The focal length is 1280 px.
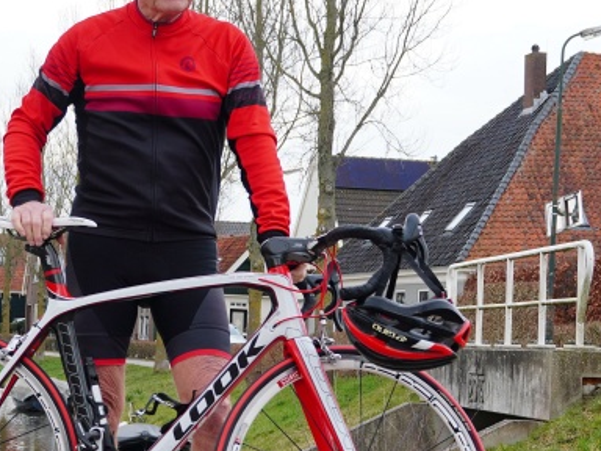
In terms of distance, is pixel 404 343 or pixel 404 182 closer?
pixel 404 343

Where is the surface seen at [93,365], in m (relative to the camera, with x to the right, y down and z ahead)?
(-0.62, 0.42, 3.81)

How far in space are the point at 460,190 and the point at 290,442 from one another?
102ft

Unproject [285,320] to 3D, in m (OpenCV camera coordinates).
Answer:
(-0.04, 0.27, 3.64)

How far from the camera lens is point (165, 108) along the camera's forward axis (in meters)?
3.94

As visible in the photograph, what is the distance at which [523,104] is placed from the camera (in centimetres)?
3573

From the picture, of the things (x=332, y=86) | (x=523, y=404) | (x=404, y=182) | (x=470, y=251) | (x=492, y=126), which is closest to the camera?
(x=523, y=404)

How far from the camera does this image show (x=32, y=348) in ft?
12.7

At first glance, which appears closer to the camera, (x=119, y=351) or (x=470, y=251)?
(x=119, y=351)

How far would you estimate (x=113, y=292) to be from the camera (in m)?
3.76

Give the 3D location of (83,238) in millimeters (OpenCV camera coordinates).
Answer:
(-669, 41, 3966)

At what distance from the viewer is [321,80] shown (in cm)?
2362

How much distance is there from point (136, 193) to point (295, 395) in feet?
2.64

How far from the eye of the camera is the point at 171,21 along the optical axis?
13.0 feet

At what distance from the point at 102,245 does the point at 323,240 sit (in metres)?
0.72

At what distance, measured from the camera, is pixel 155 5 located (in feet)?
12.8

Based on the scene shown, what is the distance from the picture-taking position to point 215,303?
13.0 feet

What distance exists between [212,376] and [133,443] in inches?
30.1

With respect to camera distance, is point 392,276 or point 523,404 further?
point 523,404

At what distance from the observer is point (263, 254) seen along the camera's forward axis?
12.1 feet

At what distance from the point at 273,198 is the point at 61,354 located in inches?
31.2

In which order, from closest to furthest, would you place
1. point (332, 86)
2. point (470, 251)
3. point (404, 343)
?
point (404, 343) < point (332, 86) < point (470, 251)

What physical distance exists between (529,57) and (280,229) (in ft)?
108
